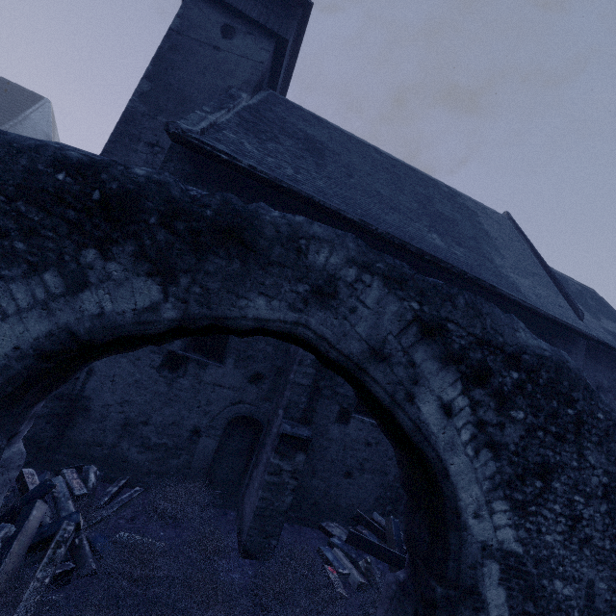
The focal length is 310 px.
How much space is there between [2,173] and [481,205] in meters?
16.5

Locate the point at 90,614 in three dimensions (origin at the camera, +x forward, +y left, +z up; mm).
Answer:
(3152, 2221, -3138)

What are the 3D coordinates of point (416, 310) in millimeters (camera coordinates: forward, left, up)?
(3289, -1156, -26)

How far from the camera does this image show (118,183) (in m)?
2.87

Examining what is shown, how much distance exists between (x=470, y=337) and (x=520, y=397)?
2.88 ft

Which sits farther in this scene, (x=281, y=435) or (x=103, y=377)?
(x=103, y=377)

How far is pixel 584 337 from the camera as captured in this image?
32.0ft

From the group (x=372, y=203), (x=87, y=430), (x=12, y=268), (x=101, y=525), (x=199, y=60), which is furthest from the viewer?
(x=199, y=60)

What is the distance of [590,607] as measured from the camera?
3297 mm

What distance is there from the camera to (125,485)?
6113mm

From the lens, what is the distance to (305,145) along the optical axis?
10.0 meters

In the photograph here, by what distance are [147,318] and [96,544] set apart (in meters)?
3.88

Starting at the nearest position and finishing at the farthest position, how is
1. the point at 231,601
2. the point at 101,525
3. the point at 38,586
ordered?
the point at 38,586 < the point at 231,601 < the point at 101,525

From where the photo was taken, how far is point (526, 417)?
3.39m

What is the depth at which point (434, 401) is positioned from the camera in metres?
3.21

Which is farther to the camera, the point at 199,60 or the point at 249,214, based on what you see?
the point at 199,60

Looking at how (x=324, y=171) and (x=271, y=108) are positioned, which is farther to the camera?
(x=271, y=108)

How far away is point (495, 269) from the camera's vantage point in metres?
9.98

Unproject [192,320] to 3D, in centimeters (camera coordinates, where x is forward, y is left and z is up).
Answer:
(289, 108, -11)

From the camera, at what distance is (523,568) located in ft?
10.4

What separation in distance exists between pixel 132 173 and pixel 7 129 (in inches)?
710

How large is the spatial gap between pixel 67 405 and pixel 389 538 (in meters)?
7.17

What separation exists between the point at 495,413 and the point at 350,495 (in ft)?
17.6
